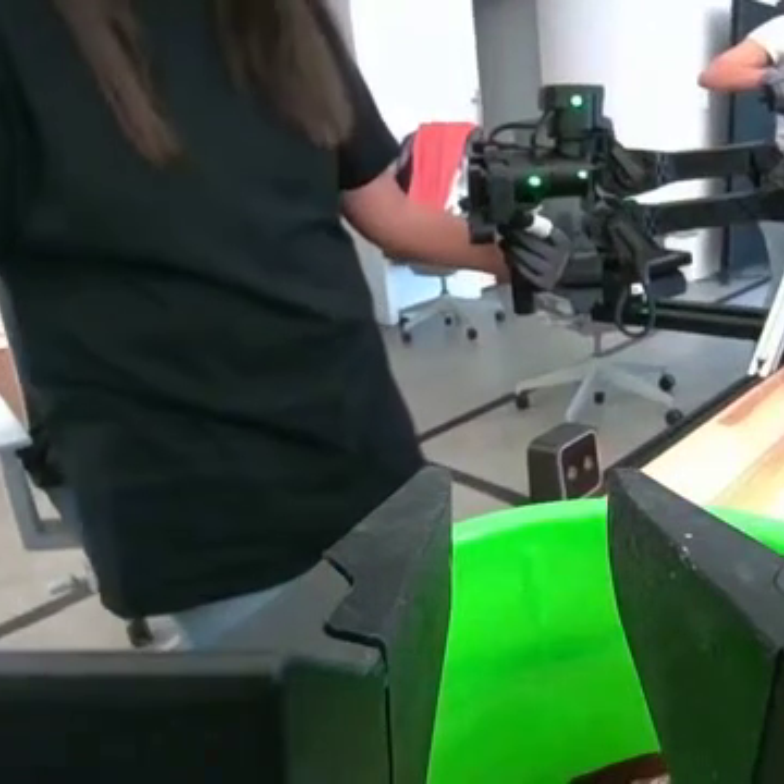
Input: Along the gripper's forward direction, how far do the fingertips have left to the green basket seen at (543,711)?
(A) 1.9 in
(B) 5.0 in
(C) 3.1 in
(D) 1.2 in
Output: (C)
